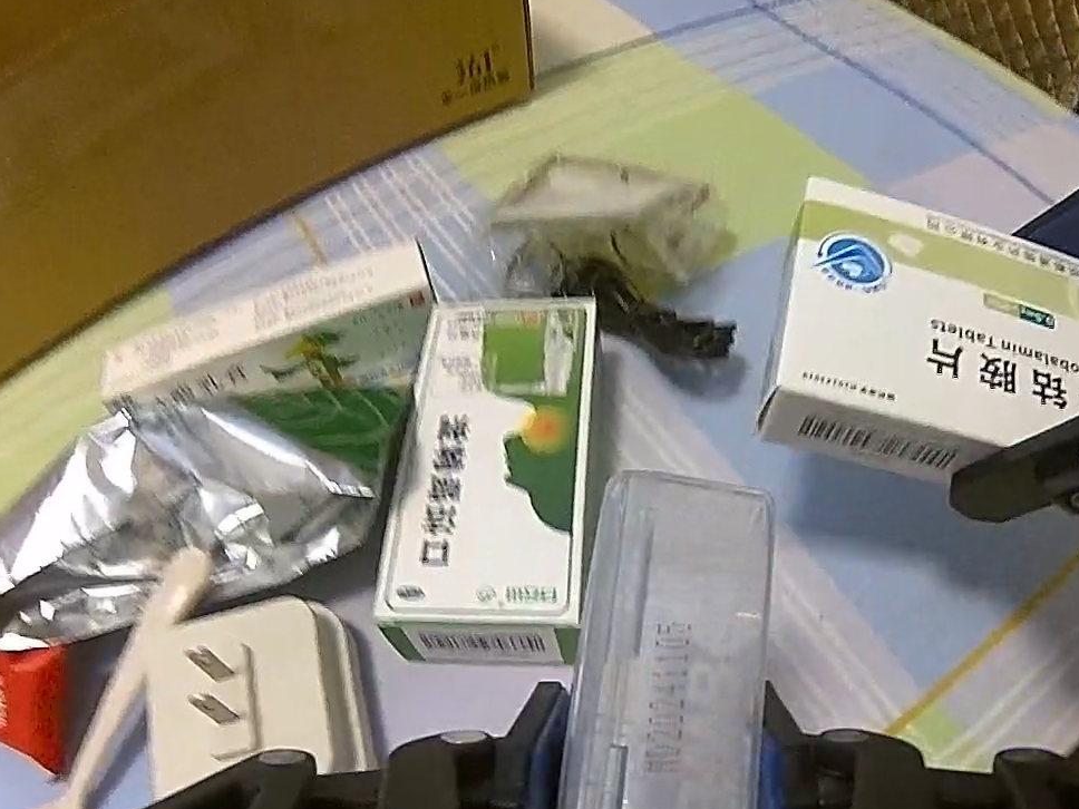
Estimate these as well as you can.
the white-and-green carton near column 485, row 547 / the cardboard box near column 287, row 13 distance: 22.0 cm.
breadth of the white-and-green carton near column 485, row 547: 5.3 cm.
closer to camera (the white-and-green carton near column 485, row 547 vs the cardboard box near column 287, row 13): The white-and-green carton.
